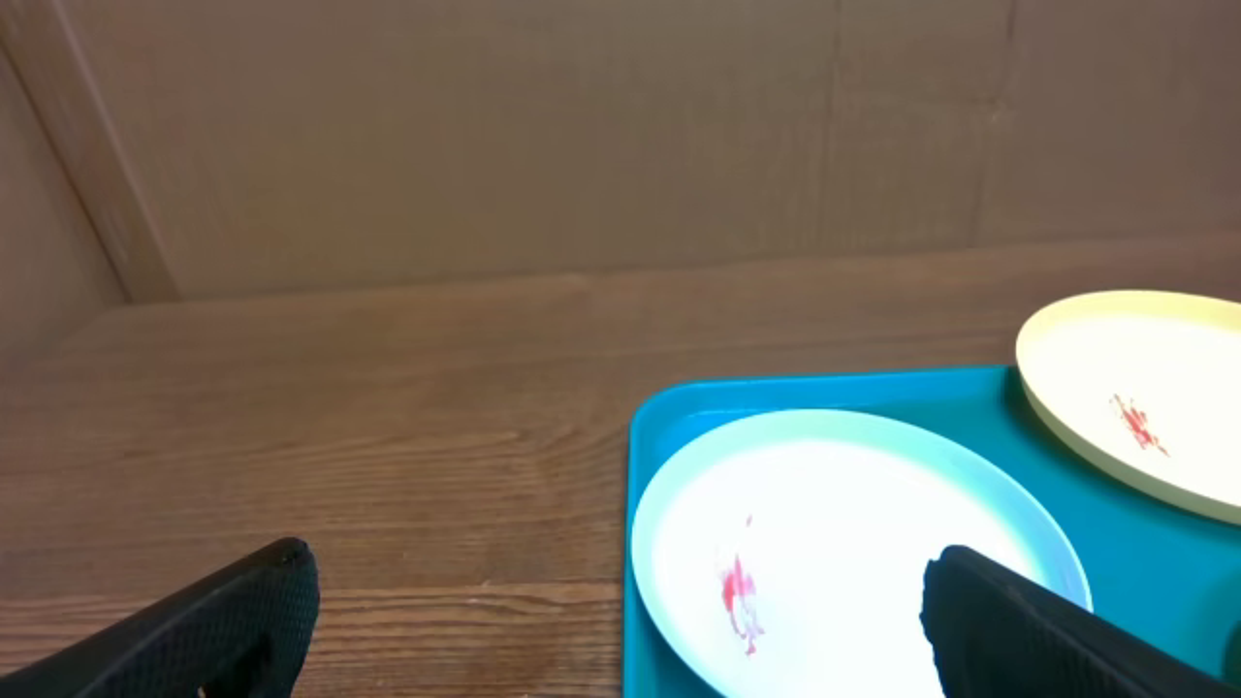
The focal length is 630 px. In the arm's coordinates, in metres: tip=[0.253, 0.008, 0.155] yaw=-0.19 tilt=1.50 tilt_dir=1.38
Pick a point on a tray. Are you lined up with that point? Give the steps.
Tray: pixel (1160, 553)
Going straight down, the gripper lands: below the picture
Error right in the picture ≈ 0.233 m
Error up in the picture ≈ 0.131 m
Picture right, in the arm's axes = (cos(yaw), sin(yaw)) = (cos(-0.19), sin(-0.19)) = (0.982, -0.189)
Picture up, in the arm's axes = (-sin(yaw), cos(yaw)) = (0.189, 0.982)
Move = error right × picture right + error up × picture up = 0.233 × (0.982, -0.189) + 0.131 × (0.189, 0.982) = (0.254, 0.085) m
New position = tip + move = (0.253, 0.008) + (0.254, 0.085) = (0.507, 0.093) m
Length of the move = √(0.254² + 0.085²) = 0.268 m
Lined up (within 0.02 m)? 0.268 ≥ 0.02, so no
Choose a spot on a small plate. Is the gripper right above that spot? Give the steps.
Small plate: pixel (803, 507)
Going straight down, the gripper lands: below the picture
Error right in the picture ≈ 0.082 m
Error up in the picture ≈ 0.171 m
Picture right, in the arm's axes = (cos(yaw), sin(yaw)) = (cos(-0.19), sin(-0.19)) = (0.982, -0.189)
Picture up, in the arm's axes = (-sin(yaw), cos(yaw)) = (0.189, 0.982)
Move = error right × picture right + error up × picture up = 0.082 × (0.982, -0.189) + 0.171 × (0.189, 0.982) = (0.113, 0.152) m
New position = tip + move = (0.253, 0.008) + (0.113, 0.152) = (0.366, 0.160) m
Length of the move = √(0.113² + 0.152²) = 0.189 m
Lined up (within 0.02 m)? 0.189 ≥ 0.02, so no
